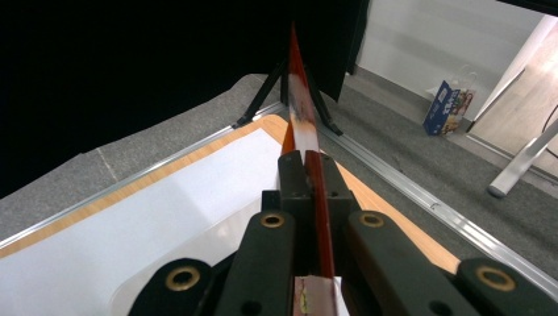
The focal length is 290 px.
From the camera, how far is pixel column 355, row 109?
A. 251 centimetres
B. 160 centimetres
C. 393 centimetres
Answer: B. 160 centimetres
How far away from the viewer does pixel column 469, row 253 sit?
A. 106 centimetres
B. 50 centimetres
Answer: A. 106 centimetres
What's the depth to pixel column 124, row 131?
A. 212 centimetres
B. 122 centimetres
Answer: B. 122 centimetres
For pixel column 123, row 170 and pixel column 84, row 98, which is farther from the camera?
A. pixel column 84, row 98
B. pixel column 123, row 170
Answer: B. pixel column 123, row 170
